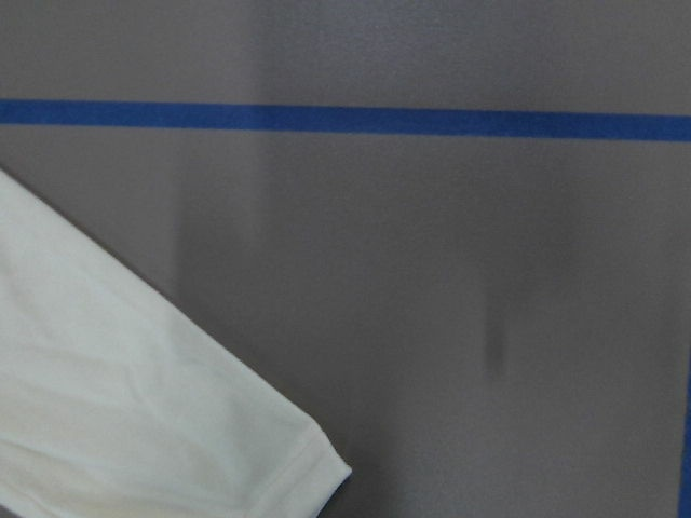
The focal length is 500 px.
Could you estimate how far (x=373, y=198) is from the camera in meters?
0.217

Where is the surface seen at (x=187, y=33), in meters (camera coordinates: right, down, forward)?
(-0.068, -0.096, 0.214)

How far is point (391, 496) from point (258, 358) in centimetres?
8.6

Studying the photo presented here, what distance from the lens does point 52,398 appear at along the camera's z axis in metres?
0.219

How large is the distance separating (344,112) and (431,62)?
42 millimetres

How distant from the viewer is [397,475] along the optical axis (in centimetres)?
22.5

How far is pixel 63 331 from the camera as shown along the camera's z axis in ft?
0.715

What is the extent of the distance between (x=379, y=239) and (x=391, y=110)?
5.5 centimetres

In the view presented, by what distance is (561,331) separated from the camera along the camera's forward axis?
8.65 inches

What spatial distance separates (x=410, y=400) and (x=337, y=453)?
4.0 centimetres

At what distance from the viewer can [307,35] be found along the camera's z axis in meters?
0.213

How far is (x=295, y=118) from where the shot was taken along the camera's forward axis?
216mm

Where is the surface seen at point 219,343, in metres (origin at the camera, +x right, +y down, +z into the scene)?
(-0.057, 0.039, 0.224)

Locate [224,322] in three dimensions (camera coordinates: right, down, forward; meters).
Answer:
(-0.055, 0.029, 0.224)

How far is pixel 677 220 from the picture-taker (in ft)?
0.704

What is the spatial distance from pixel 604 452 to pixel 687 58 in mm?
174

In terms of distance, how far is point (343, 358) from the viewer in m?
0.223

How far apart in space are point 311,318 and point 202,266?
0.054 m
